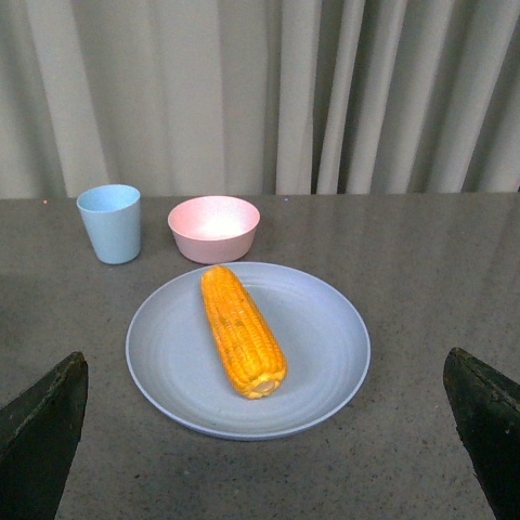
lateral correction for the plate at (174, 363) (meters; use signs: + is right): -0.06
axial distance tip to the corn (meters): 0.19
fingers-to-plate vertical offset, tool frame (meters; count up as positive): -0.21
